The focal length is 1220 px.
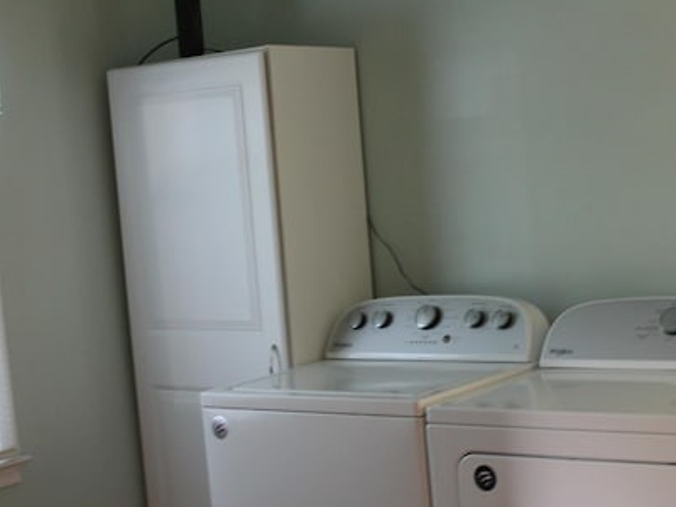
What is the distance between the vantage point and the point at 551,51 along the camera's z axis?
9.79 ft

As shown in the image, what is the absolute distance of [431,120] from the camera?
3223 millimetres

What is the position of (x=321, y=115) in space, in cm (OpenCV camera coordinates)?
(-4, -36, 324)

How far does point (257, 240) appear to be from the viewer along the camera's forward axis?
10.4 feet

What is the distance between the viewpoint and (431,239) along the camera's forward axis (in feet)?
10.7

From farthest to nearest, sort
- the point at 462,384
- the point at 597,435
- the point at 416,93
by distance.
the point at 416,93
the point at 462,384
the point at 597,435

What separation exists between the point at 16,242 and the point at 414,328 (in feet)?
3.50

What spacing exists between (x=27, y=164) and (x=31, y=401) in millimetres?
624

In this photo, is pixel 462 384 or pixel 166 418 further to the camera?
pixel 166 418

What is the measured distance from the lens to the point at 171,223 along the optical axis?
131 inches

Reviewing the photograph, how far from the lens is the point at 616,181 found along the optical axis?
9.54 ft

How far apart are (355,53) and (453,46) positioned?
0.32 metres

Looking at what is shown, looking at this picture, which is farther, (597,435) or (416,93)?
(416,93)

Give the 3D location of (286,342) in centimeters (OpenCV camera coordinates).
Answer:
(-13, 23, 315)

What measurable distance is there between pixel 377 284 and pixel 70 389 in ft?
2.92

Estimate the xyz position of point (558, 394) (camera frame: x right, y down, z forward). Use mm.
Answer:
(452, 289, 2479)

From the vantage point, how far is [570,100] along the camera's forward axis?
9.72ft

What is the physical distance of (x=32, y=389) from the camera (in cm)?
324

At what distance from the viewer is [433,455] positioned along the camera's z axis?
2454mm

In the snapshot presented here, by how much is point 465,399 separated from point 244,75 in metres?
1.09

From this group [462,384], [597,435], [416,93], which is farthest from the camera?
[416,93]

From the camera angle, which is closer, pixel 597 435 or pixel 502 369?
pixel 597 435

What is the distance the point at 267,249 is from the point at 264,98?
0.38 meters
